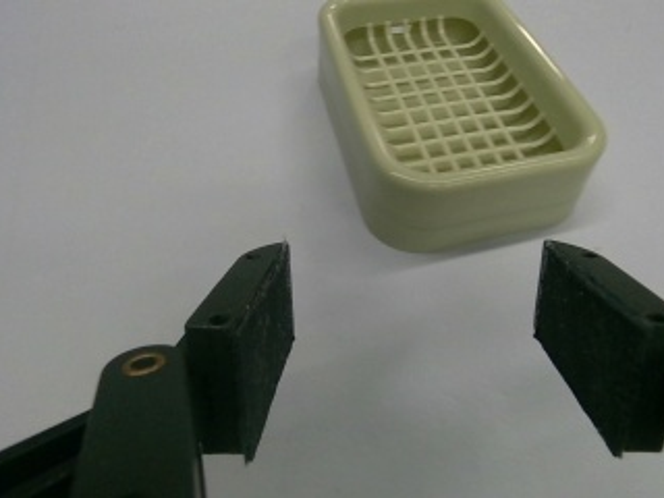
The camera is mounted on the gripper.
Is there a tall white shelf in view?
No

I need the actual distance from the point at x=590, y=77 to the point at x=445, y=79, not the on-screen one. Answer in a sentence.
The estimated distance from the point at x=445, y=79 to the point at x=590, y=77 is 0.087 m.

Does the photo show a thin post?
No

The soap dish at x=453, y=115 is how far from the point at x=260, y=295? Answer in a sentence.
The 3D distance between the point at x=260, y=295 and the soap dish at x=453, y=115 comes to 0.122 m.

